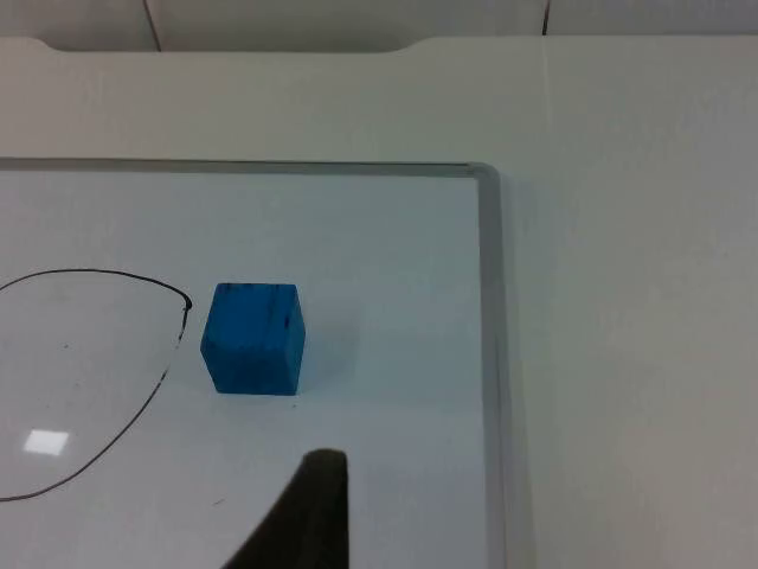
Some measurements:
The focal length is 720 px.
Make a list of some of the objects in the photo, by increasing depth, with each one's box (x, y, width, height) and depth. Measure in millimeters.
1. blue cube: [201, 283, 105, 112], 411 mm
2. whiteboard: [0, 164, 502, 405], 452 mm

